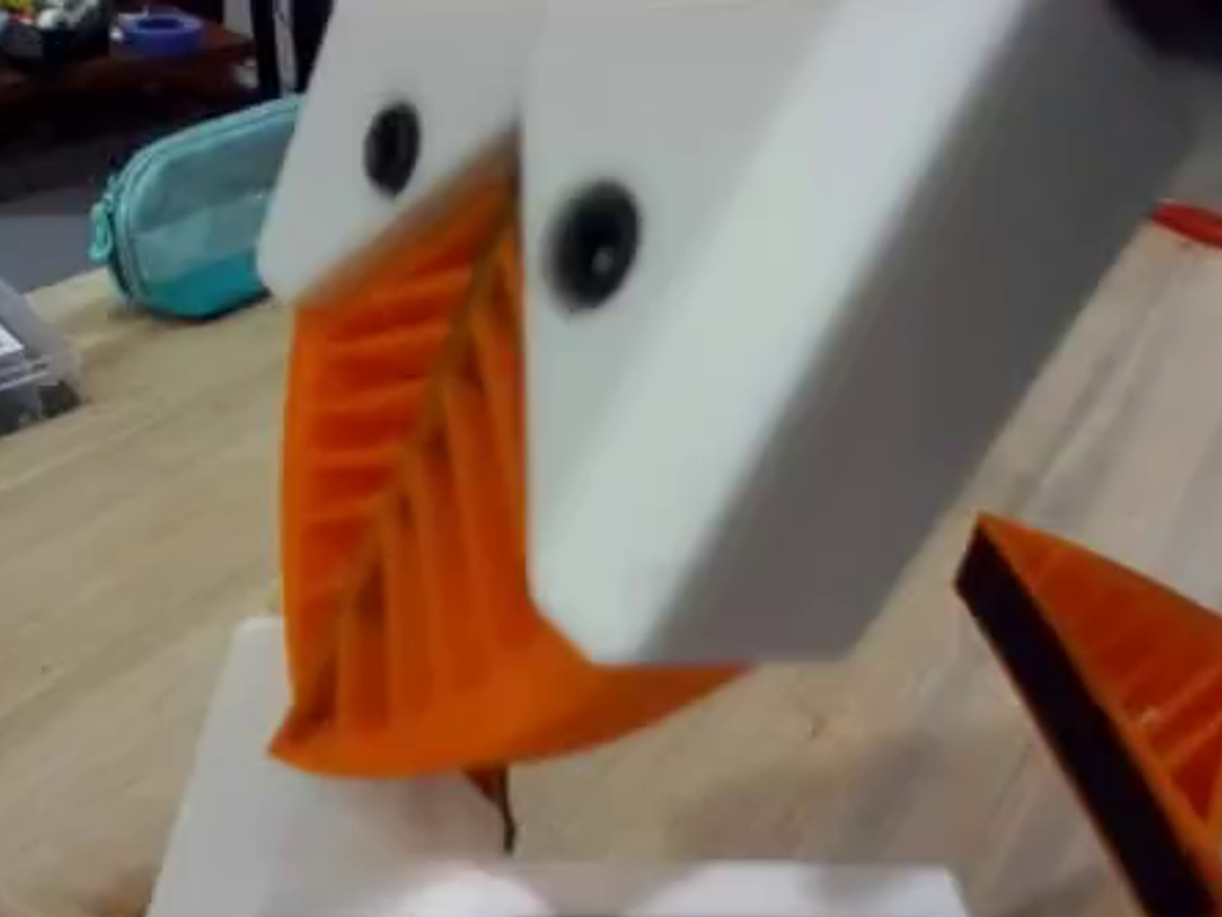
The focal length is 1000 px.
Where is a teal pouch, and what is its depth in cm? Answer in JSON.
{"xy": [183, 205], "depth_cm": 58.5}
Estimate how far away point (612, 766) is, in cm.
35.6
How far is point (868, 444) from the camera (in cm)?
8.5
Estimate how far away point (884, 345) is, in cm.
7.9
